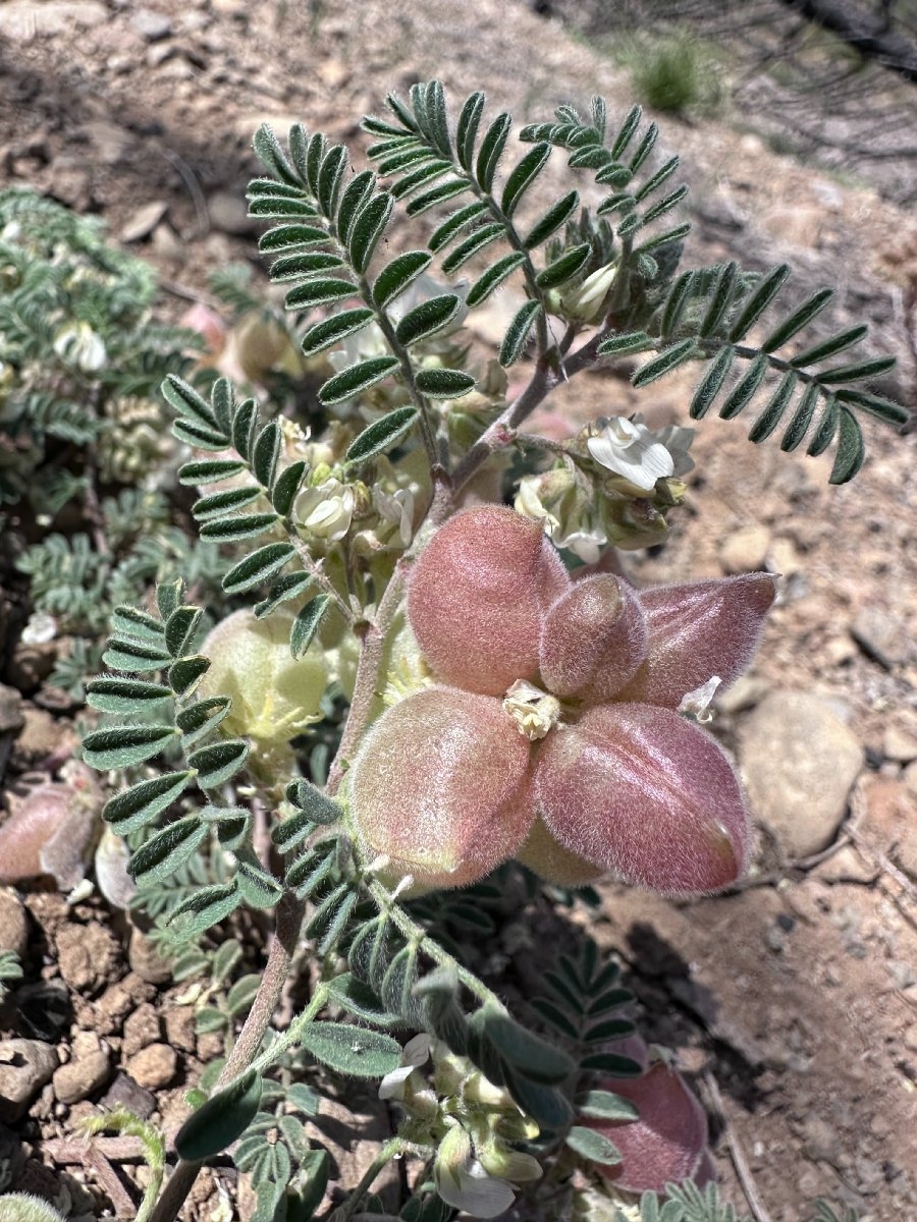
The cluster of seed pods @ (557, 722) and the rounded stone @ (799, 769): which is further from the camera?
rounded stone

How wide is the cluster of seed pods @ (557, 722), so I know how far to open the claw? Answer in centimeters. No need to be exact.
3

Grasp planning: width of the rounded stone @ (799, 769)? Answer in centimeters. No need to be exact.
2

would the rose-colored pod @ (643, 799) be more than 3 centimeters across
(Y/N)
N

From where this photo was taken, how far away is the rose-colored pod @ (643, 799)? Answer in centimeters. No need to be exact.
12

